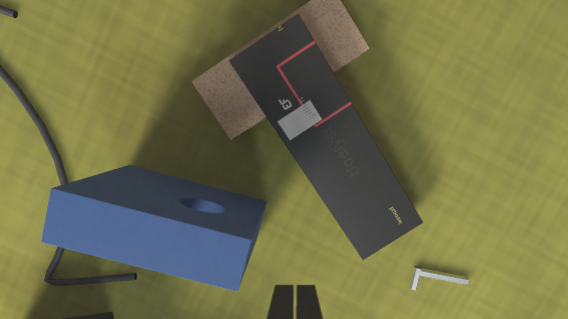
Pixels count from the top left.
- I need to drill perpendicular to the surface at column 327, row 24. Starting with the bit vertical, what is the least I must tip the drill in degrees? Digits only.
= 0
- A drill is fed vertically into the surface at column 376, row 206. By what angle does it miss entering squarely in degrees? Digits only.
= 9
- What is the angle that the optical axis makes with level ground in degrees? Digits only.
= 84
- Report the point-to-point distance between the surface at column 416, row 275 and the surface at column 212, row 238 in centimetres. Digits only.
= 15
